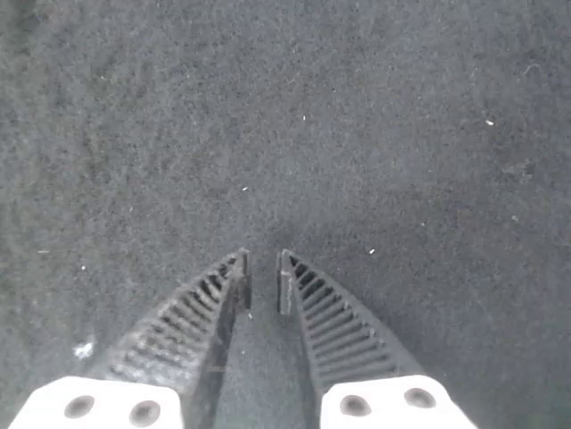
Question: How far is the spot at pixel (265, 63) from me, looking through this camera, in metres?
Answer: 0.153

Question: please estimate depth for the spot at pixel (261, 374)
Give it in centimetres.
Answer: 14.7

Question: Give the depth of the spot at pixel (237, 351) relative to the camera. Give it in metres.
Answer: 0.146

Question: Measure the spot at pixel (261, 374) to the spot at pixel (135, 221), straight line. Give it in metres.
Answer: 0.074

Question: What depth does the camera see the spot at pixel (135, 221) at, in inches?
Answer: 6.1

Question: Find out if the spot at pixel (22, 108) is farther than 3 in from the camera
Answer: yes

